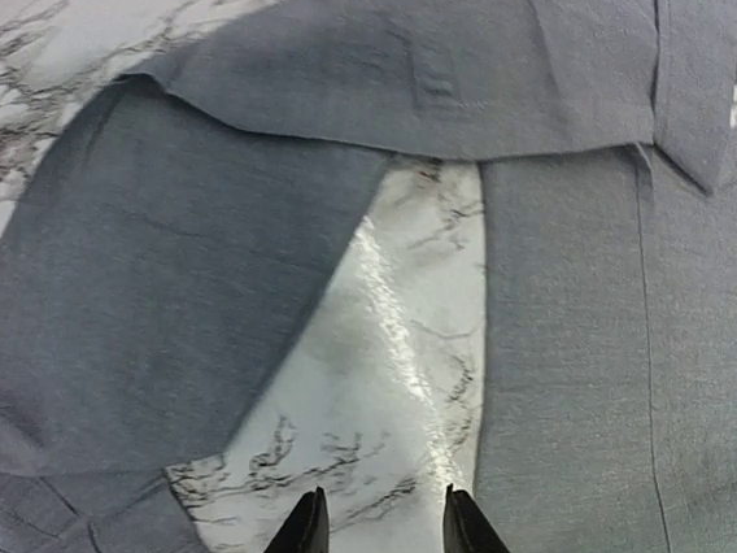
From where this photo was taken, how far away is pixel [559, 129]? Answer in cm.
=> 17.6 cm or so.
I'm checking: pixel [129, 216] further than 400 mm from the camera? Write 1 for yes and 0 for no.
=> 0
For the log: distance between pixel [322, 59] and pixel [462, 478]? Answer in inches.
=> Estimated: 7.7 in.
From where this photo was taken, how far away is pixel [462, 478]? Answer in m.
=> That's 0.168 m.
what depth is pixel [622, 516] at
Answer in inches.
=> I'd say 6.5 in.
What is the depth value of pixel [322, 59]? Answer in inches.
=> It's 7.3 in away.
